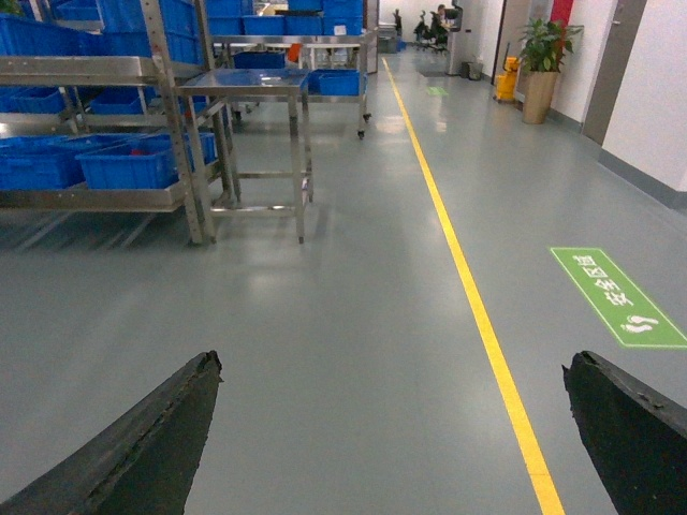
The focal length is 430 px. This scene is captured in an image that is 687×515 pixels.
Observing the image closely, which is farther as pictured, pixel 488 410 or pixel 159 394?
pixel 488 410

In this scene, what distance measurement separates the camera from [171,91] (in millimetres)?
1835

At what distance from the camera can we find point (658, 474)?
0.250 ft

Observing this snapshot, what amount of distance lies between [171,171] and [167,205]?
0.692 feet

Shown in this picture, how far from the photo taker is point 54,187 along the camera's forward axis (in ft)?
6.528

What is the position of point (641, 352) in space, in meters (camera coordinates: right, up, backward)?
(1.054, -0.313, -1.561)

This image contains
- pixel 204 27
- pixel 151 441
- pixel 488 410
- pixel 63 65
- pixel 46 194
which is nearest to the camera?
pixel 151 441

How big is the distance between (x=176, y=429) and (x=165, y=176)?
215.8 centimetres

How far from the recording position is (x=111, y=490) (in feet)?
0.200

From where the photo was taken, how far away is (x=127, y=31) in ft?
6.689

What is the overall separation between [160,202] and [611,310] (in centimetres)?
201.6

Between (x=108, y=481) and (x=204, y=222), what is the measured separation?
234.3 centimetres

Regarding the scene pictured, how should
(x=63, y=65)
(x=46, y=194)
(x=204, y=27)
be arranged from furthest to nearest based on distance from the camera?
(x=204, y=27), (x=46, y=194), (x=63, y=65)

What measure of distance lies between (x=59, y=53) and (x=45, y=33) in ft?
0.331

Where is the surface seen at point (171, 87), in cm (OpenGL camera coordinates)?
(-76.7, 76.5, -183.0)

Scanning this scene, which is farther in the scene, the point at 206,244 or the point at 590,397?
the point at 206,244

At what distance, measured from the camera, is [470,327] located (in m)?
1.672

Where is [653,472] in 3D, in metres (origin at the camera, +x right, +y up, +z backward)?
(0.054, -0.037, -0.077)

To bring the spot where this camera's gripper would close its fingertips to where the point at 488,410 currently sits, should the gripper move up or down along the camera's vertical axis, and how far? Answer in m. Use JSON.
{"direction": "down", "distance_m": 0.421}

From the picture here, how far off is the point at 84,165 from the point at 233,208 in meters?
0.671

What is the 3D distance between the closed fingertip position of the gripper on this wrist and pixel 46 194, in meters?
2.343

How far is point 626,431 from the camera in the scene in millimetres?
83

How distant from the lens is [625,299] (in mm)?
1847

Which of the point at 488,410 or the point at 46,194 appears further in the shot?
the point at 46,194

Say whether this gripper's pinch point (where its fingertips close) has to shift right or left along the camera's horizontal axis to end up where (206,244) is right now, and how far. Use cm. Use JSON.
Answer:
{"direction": "left", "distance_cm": 77.0}

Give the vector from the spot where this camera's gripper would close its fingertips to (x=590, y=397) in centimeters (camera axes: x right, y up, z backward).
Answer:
(4.3, -0.5, 0.9)

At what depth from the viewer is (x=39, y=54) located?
1828mm
